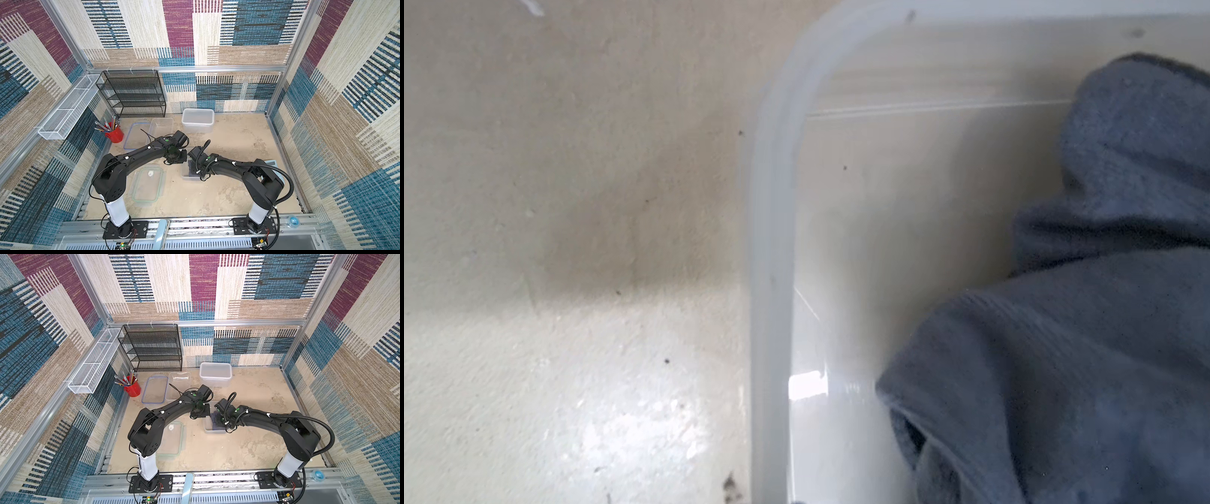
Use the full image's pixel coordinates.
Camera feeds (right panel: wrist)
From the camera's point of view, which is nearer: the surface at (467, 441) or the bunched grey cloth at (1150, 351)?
the bunched grey cloth at (1150, 351)
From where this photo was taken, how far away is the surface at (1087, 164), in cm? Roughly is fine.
13 cm
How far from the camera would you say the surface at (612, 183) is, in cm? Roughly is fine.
13 cm
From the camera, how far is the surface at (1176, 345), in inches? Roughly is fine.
4 in
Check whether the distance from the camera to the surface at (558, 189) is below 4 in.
nope
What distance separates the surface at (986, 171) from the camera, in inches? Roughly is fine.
6 in
